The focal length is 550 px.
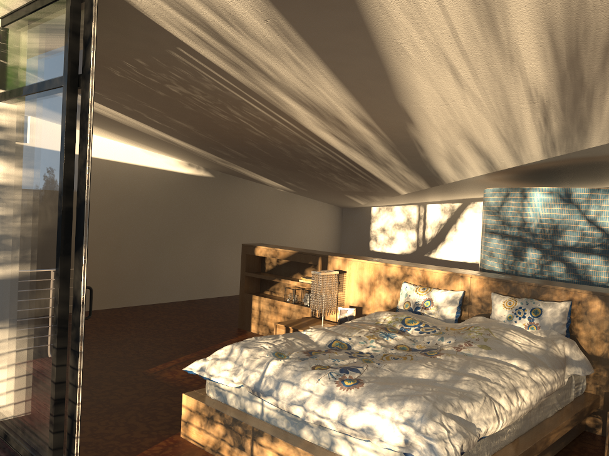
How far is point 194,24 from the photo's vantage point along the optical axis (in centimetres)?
302

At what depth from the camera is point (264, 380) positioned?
3001 millimetres

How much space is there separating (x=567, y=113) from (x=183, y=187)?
5597 mm

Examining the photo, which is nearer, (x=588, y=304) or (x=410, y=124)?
(x=588, y=304)

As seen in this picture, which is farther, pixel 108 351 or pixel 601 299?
pixel 108 351

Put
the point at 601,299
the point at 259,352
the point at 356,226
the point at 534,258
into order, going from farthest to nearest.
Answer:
the point at 356,226 > the point at 534,258 > the point at 601,299 > the point at 259,352

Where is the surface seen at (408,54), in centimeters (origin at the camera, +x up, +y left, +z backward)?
(93, -55, -290)

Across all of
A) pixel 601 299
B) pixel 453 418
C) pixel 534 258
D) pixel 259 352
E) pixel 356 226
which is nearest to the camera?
pixel 453 418

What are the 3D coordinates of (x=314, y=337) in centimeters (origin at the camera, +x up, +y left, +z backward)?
(-72, -7, -367)

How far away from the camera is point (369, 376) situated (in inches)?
113

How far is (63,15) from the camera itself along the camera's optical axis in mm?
2817

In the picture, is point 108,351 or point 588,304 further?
point 108,351

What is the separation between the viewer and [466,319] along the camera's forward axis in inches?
163

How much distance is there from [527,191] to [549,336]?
1.69 meters

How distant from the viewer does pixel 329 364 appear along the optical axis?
3042 mm

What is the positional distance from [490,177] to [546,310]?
7.54 ft

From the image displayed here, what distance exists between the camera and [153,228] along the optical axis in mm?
7570

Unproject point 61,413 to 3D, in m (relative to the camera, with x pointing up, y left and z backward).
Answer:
(-0.93, 1.21, -2.86)

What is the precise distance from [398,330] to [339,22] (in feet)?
7.18

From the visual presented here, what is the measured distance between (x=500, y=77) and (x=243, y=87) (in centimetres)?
182

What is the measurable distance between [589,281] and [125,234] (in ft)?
18.0

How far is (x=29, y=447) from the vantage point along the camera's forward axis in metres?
3.07

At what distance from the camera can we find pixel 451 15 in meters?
2.41
